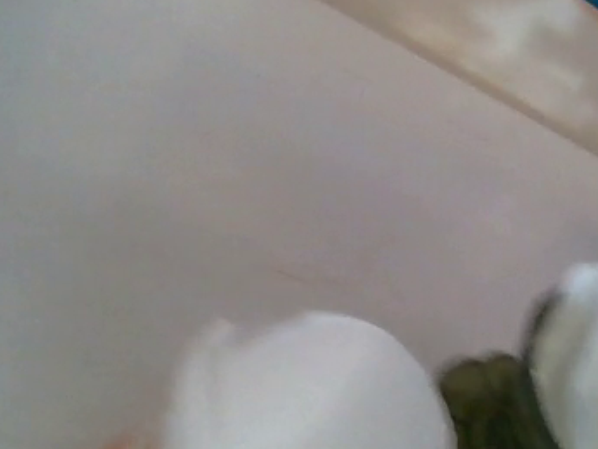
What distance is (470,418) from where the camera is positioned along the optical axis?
0.321 meters

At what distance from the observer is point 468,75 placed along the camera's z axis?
26.94 inches

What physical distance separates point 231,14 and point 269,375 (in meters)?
0.395

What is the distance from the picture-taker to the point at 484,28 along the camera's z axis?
65.1 centimetres

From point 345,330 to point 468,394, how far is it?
0.118 meters

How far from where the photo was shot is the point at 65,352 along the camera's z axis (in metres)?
0.368

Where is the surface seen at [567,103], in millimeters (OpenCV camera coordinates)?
(289, -131, 712)

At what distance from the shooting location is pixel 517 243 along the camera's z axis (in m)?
0.591

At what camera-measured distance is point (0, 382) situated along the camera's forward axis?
347mm

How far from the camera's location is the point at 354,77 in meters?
0.591

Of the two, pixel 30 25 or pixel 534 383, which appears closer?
pixel 534 383

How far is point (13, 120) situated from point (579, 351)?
340 mm

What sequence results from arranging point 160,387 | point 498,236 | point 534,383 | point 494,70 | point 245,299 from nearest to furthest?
point 534,383, point 160,387, point 245,299, point 498,236, point 494,70

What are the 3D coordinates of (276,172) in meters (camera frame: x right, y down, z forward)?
(-0.015, -0.037, 0.497)

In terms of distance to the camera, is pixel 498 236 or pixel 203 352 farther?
pixel 498 236

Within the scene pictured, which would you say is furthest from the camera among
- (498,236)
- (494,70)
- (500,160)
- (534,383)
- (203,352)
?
(494,70)

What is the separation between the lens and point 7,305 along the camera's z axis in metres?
0.367

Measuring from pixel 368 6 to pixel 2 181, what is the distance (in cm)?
38.0

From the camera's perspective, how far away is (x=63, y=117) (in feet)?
1.439

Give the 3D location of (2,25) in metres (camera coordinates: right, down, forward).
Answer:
(-0.182, -0.123, 0.451)

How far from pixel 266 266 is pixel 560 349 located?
0.231 metres

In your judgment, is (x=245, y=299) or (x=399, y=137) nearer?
(x=245, y=299)

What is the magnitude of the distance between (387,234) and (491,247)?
0.110 metres
